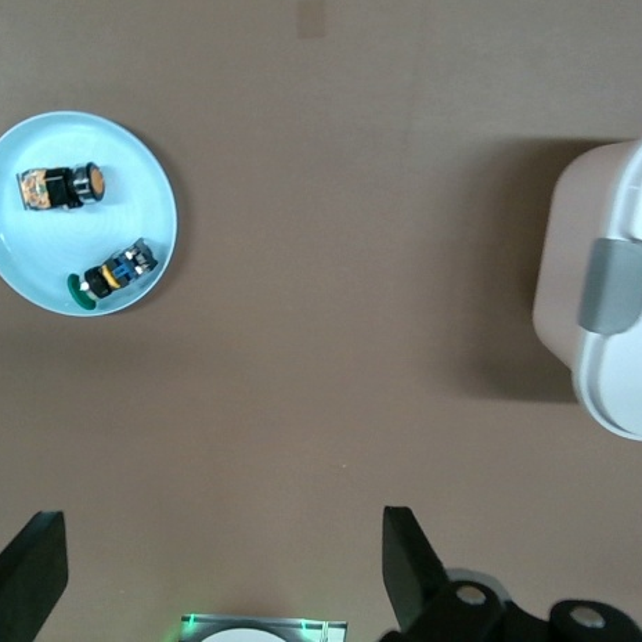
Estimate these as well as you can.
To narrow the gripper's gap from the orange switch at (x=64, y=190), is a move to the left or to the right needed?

Left

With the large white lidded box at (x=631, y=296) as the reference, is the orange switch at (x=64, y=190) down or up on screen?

Up

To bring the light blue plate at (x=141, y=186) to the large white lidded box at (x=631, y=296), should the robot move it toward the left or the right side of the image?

Right

